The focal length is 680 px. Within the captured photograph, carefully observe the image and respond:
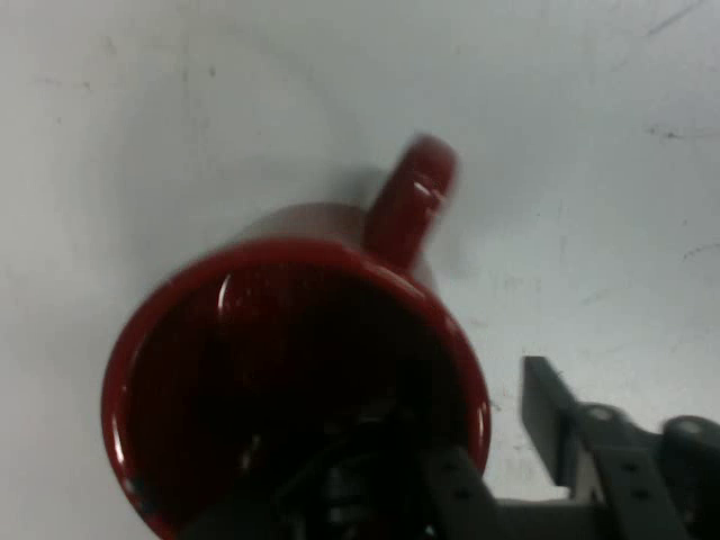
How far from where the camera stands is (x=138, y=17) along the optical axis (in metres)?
0.236

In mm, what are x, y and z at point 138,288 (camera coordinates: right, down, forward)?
(-87, 8, 268)

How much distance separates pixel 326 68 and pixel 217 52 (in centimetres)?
3.8

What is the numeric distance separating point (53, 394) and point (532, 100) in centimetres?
22.3

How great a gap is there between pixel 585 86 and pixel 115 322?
0.198 metres

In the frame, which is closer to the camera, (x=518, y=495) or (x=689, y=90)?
(x=689, y=90)

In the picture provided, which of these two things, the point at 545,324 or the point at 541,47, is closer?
the point at 541,47

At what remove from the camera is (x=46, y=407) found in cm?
28.8

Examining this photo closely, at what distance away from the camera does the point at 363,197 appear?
0.828 ft

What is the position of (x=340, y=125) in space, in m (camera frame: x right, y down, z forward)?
(-0.007, -0.052, 0.245)

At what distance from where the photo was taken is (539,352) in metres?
0.270

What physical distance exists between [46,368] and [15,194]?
0.239 feet

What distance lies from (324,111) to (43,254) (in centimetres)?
12.3

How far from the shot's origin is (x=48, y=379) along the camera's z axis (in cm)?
28.3

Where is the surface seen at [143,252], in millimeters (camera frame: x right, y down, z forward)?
(-84, -6, 263)

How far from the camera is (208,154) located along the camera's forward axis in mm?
250

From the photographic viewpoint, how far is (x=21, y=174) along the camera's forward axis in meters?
0.256

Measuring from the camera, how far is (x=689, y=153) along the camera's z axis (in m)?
0.242

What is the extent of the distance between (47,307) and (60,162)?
0.195 feet

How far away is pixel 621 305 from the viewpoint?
26.2 cm

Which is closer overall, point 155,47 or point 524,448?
point 155,47
